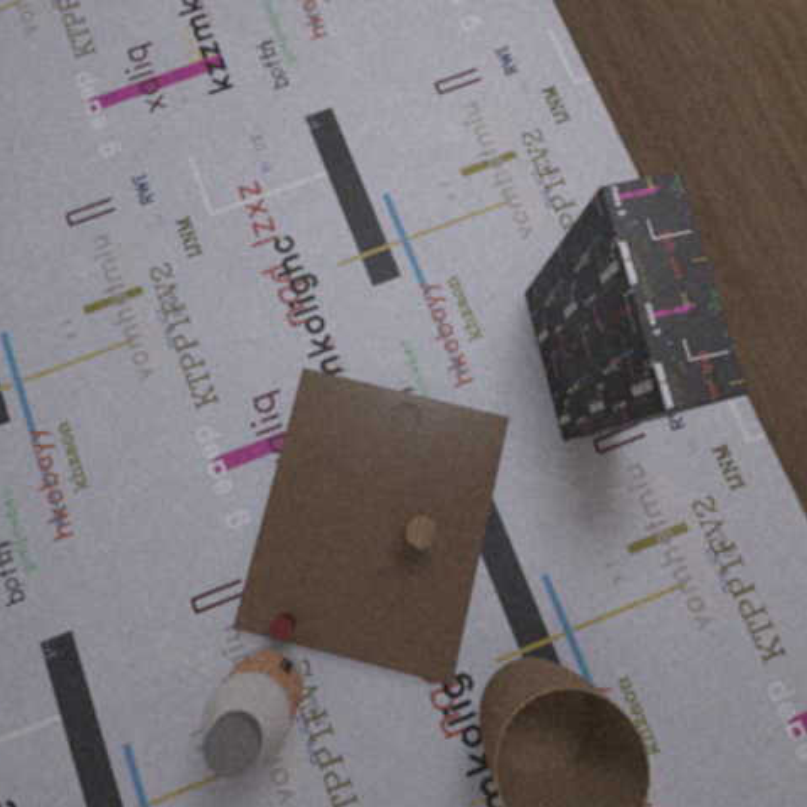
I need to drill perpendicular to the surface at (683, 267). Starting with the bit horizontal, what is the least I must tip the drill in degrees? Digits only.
90
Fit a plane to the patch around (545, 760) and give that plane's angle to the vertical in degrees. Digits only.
90
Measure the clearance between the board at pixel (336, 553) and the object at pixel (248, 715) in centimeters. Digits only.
0.6
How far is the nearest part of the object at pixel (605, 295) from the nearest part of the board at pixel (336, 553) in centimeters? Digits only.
3.7
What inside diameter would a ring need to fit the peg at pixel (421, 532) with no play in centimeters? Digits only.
2.1
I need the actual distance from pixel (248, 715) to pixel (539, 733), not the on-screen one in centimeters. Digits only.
21.6
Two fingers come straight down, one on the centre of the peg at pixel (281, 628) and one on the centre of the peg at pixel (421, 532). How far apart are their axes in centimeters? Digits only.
11.7
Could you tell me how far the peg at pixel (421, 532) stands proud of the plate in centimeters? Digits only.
4.0
